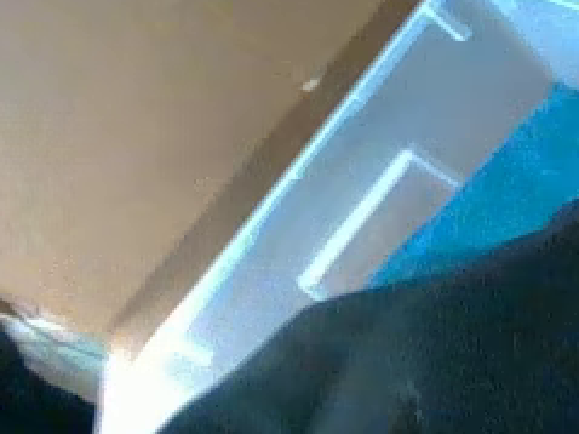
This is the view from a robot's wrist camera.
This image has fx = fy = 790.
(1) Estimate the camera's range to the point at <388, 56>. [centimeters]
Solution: It's roughly 39.3cm from the lens.
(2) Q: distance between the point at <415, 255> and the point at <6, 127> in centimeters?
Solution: Looks like 64.1cm.
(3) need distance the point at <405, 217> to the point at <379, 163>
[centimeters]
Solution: Roughly 3.1cm.
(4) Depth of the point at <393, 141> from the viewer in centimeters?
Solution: It's about 40.3cm away.
